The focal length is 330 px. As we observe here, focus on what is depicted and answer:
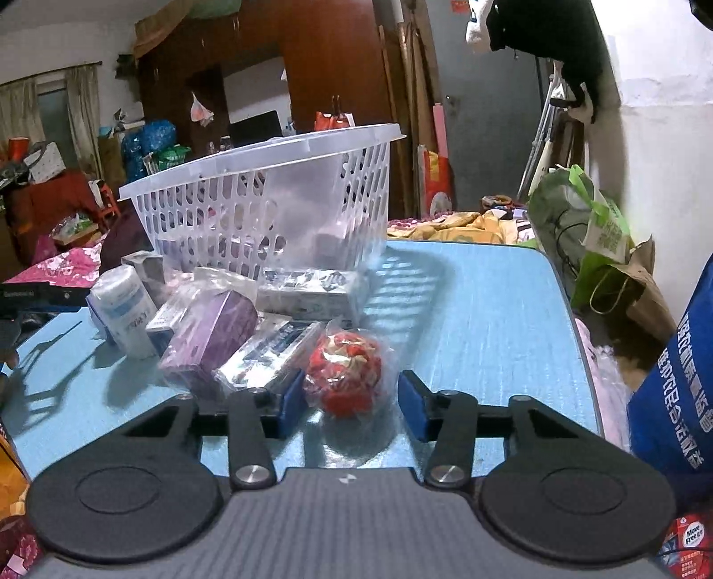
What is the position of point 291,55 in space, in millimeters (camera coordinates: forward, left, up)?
(1979, 472, 1815)

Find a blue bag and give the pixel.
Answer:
[672, 382]

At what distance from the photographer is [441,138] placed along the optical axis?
2256mm

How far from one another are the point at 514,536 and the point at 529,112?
2621 millimetres

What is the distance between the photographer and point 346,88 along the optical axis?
200.6 cm

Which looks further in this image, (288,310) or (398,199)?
(398,199)

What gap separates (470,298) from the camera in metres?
0.24

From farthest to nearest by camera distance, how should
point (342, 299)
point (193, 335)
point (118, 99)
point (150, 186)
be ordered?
point (118, 99)
point (150, 186)
point (342, 299)
point (193, 335)

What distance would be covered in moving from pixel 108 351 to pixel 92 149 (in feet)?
12.45

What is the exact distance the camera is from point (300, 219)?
0.730 ft

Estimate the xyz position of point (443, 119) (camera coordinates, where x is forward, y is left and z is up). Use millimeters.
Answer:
(2158, -665, 1326)

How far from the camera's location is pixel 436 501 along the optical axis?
49mm

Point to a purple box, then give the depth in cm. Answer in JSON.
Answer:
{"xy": [209, 338], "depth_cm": 16.2}

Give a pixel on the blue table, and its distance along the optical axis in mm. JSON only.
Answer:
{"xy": [481, 311], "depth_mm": 224}

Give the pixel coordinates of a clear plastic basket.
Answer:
(276,196)

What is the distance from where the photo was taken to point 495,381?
0.548 ft

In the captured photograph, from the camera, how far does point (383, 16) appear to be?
1.74 meters

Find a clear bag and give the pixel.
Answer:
[345,372]

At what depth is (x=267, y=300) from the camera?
22.0 centimetres

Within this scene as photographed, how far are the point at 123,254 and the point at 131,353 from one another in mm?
1052

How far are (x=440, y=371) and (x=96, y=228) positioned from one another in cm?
321.1

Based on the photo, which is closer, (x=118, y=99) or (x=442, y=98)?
(x=442, y=98)

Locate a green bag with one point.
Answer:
(584, 227)
